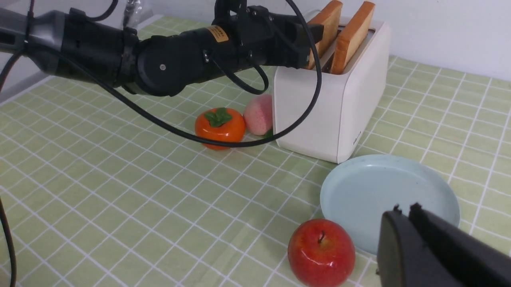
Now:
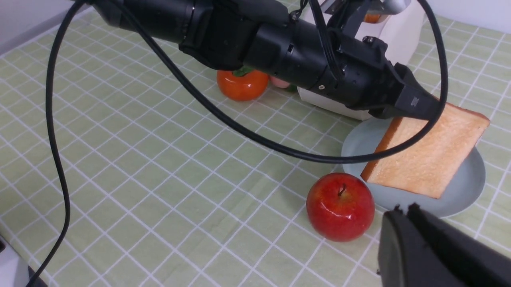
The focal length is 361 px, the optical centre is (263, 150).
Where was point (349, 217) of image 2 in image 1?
[330, 264]
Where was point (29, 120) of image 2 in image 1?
[5, 182]
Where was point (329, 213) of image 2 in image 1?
[310, 261]
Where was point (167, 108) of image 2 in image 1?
[146, 161]
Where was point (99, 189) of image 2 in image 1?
[77, 250]
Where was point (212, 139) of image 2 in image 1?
[192, 190]
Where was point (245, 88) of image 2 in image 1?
[223, 137]
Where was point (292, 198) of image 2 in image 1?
[275, 246]
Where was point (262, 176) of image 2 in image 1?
[244, 226]
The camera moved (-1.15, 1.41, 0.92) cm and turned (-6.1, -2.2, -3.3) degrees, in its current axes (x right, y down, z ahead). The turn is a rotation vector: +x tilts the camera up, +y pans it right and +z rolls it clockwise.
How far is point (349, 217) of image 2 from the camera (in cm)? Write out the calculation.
Same point in image 1: (330, 264)
Lens distortion: small
Corrected for the turn = (330, 264) rotated by (6.1, 2.2, 3.3) degrees = (337, 228)
Disparity in x = 337 − 349 = -12 px
Pixels from centre = 337 − 263 = 74 px
Depth = (focal length × move right − pixels from centre × move ahead) ÷ disparity = (361 × (-1.15) − 74 × 0.92) ÷ (-12) = (-415.15 − 68.08) ÷ (-12) = -483.23 ÷ (-12) = 40.3 cm
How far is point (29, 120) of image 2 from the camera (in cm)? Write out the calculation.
Same point in image 1: (5, 182)
Lens distortion: small
Corrected for the turn = (5, 182) rotated by (6.1, 2.2, 3.3) degrees = (25, 129)
Disparity in y = 129 − 120 = 9 px, too small to triangulate
Depth ≈ 67.5 cm
